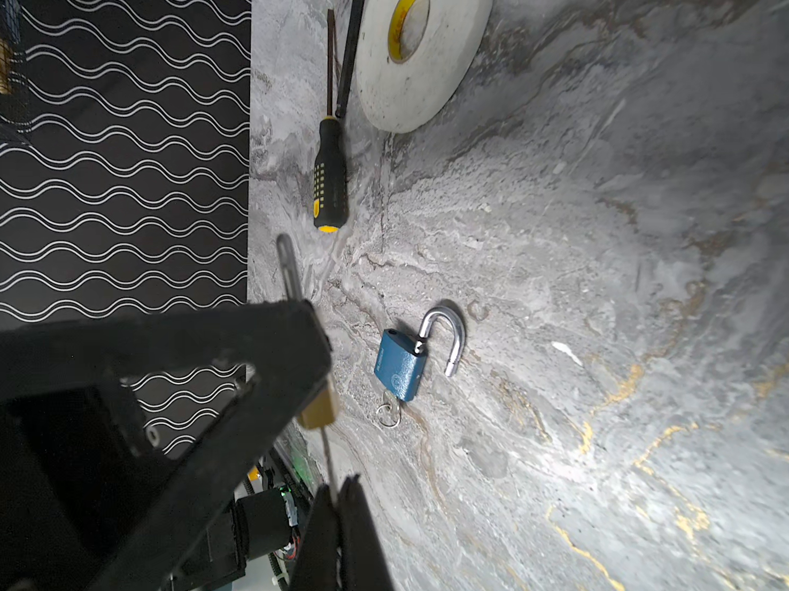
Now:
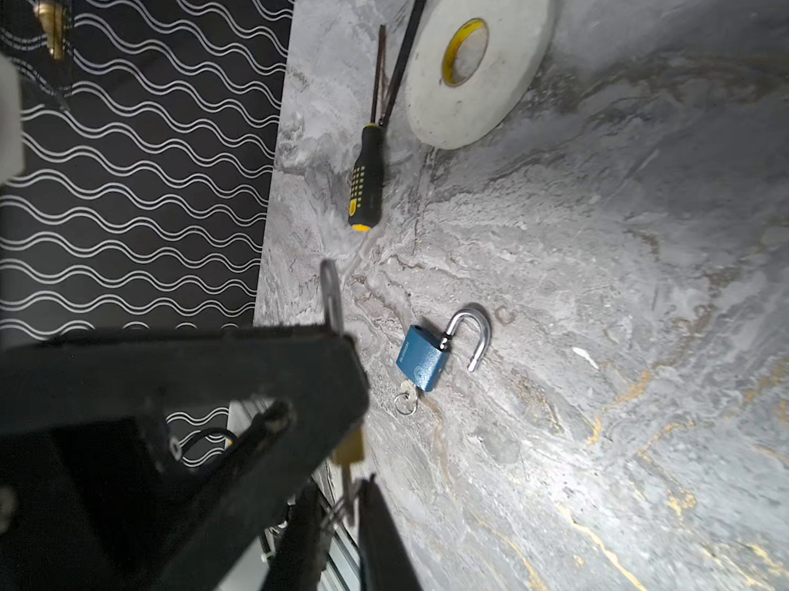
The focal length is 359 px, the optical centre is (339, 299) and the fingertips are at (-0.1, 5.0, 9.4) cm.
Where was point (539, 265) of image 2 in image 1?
[508, 251]
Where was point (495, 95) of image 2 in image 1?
[442, 64]
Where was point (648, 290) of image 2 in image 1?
[629, 268]
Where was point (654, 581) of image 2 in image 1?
out of view
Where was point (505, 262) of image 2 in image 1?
[472, 251]
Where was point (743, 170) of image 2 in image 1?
[727, 109]
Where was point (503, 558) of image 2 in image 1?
[501, 585]
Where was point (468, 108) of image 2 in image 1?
[417, 84]
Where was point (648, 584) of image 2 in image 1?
out of view
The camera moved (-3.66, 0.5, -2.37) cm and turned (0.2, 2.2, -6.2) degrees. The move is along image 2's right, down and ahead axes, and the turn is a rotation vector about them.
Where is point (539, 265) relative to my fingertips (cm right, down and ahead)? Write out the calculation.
Match in image 1: (508, 251)
Lens distortion: small
Corrected for the turn = (508, 251) rotated by (-0.2, -2.2, 6.2) degrees = (495, 271)
Disparity in x = 495 - 539 = -44 px
Pixels from centre = 495 - 339 = 156 px
Depth = (focal length * move right - pixels from centre * move ahead) / disparity = (359 * (-3.66) - 156 * (-2.37)) / (-44) = (-1313.94 - (-369.72)) / (-44) = -944.22 / (-44) = 21.5 cm
Right of the camera = (x - centre x) * depth / focal length = (539 - 339) * 21.5 / 359 = 12.0 cm
Down from the camera = (y - centre y) * depth / focal length = (265 - 299) * 21.5 / 359 = -2.0 cm
From the fingertips = (right, down, depth) - fingertips = (12.0, -2.0, 21.5) - (-0.1, 5.0, 9.4) = (12.1, -7.0, 12.1) cm
If I closed now, would that point be between the fingertips? no
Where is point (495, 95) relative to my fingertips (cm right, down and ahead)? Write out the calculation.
Match in image 1: (442, 64)
Lens distortion: small
Corrected for the turn = (442, 64) rotated by (-0.2, -2.2, 6.2) degrees = (451, 80)
Disparity in x = 451 - 495 = -44 px
Pixels from centre = 451 - 339 = 112 px
Depth = (focal length * move right - pixels from centre * move ahead) / disparity = (359 * (-3.66) - 112 * (-2.37)) / (-44) = (-1313.94 - (-265.44)) / (-44) = -1048.5 / (-44) = 23.8 cm
Right of the camera: about 10.4 cm
Down from the camera: about -12.7 cm
From the fingertips = (right, down, depth) - fingertips = (10.4, -12.7, 23.8) - (-0.1, 5.0, 9.4) = (10.5, -17.7, 14.4) cm
If I closed now, would that point be between the fingertips? no
